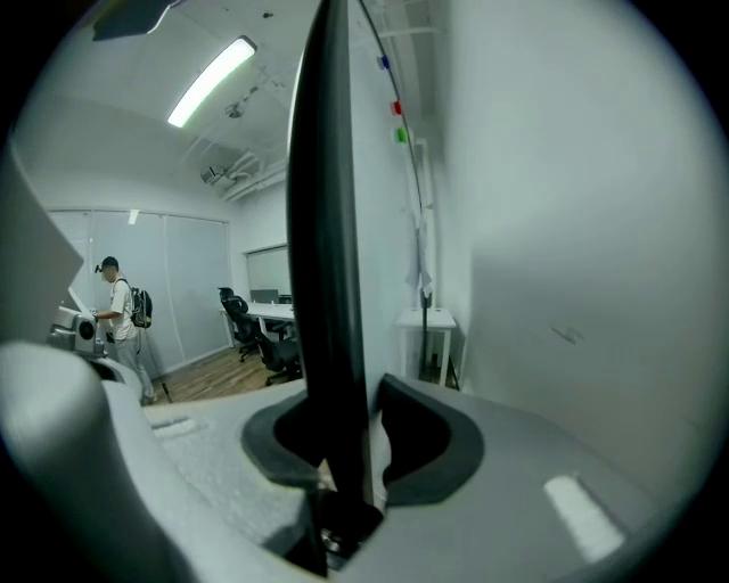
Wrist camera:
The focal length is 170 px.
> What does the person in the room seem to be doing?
Standing and working with some equipment
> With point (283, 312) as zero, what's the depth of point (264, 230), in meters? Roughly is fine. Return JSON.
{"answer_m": 0.5}
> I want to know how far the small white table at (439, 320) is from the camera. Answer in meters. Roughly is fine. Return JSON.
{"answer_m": 1.5}
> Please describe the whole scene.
This is a wide fisheye view of a white room with a wood-look floor, office chairs and white tables. A tall dark object stands upright close to the camera in the middle. On the left, a person with a cap and a backpack stands near some white equipment.
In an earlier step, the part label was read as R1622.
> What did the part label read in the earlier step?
The part label read R1622.
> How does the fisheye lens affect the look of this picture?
It bends straight lines into curves and leaves the corners of the picture black.
